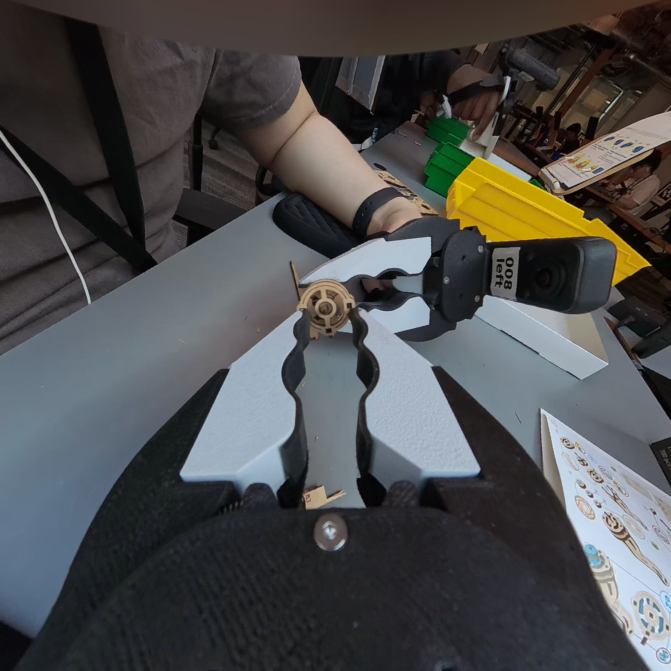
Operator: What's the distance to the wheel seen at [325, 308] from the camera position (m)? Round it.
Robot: 0.16m
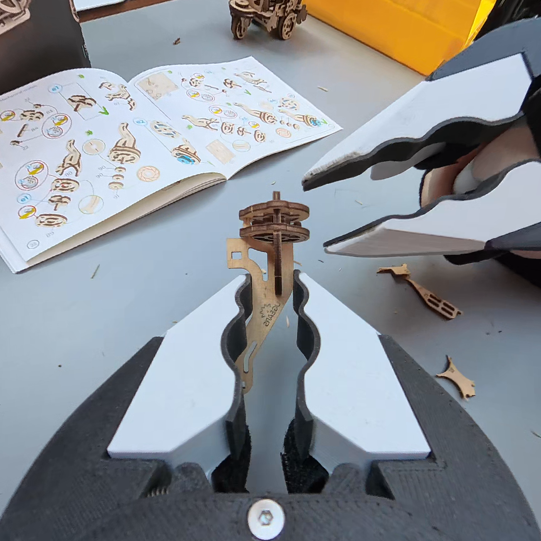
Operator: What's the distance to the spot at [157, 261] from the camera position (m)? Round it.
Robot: 0.20m
